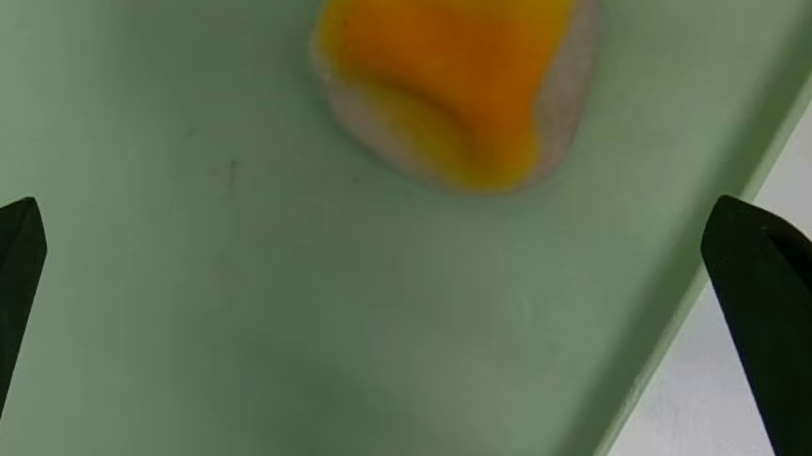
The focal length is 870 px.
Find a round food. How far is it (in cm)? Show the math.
Location: (458, 19)
Endpoints: (324, 3), (591, 70)
Size in pixels = sqrt((591 - 324)**2 + (70 - 3)**2) = 275 px
Actual size ~ 5.5 cm
Depth = focal length * actual size / size in pixels = 870 * 5.5 / 275 = 17.4 cm
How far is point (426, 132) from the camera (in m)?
0.170
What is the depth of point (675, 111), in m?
0.196
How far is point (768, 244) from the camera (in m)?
0.106
